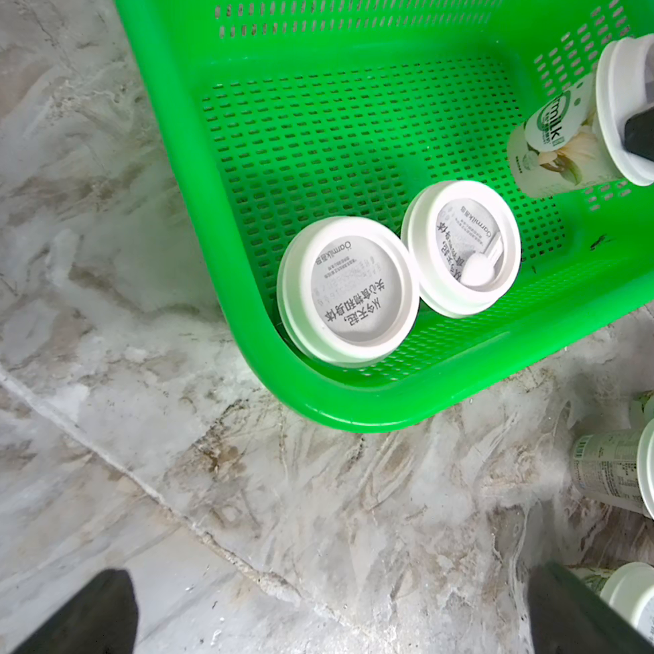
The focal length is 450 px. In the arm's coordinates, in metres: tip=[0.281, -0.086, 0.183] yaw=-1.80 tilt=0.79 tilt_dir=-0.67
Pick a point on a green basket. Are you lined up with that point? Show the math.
Green basket: pixel (349, 49)
Spot straight below the gripper: (208, 502)
Error right in the image ~ 0.082 m
Error up in the image ~ 0.291 m
Image right, in the arm's axes = (cos(yaw), sin(yaw)) = (cos(-1.80), sin(-1.80)) = (-0.227, -0.974)
Image up, in the arm's axes = (-sin(yaw), cos(yaw)) = (0.974, -0.227)
Move = error right * image right + error up * image up = 0.082 * (-0.227, -0.974) + 0.291 * (0.974, -0.227) = (0.265, -0.146) m
New position = tip + move = (0.281, -0.086) + (0.265, -0.146) = (0.546, -0.232) m
Distance to move = sqrt(0.265**2 + (-0.146)**2) = 0.303 m
Lined up (within 0.02 m)? 0.303 >= 0.02, so no
